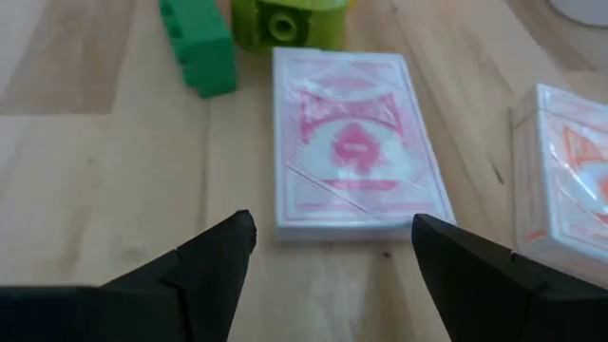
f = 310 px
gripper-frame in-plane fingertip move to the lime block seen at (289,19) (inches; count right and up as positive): -0.7, 2.9
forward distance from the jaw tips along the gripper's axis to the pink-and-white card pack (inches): 1.0
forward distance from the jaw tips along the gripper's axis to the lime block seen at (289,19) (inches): 3.0
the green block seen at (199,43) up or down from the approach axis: up
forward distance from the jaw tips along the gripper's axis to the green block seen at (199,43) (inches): 1.6
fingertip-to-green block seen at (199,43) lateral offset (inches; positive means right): -2.1
